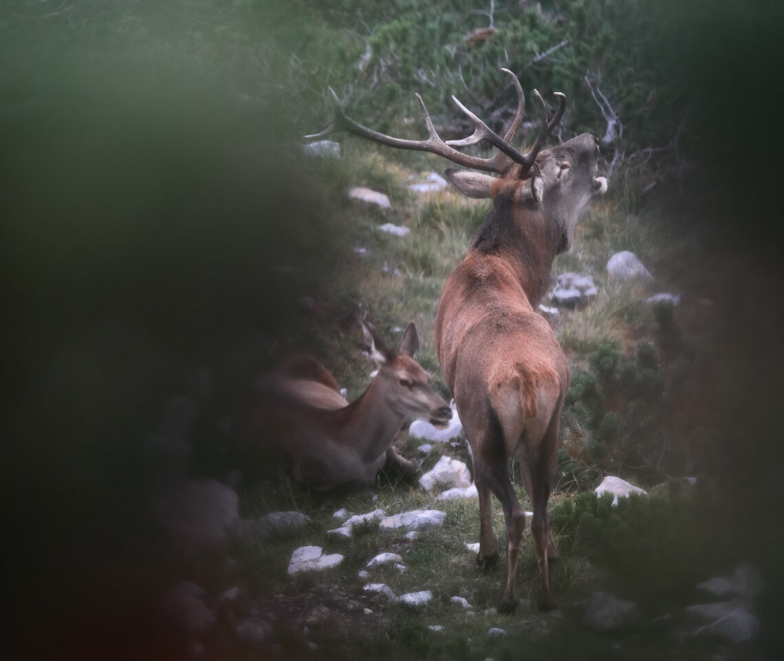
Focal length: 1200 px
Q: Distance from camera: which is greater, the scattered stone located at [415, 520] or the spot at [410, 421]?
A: The spot at [410, 421] is further away.
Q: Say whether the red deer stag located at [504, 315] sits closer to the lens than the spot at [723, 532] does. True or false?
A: False
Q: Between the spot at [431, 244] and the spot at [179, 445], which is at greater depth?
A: That's the spot at [431, 244].
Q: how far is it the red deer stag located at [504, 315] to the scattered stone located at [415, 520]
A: Estimated: 0.70 metres.
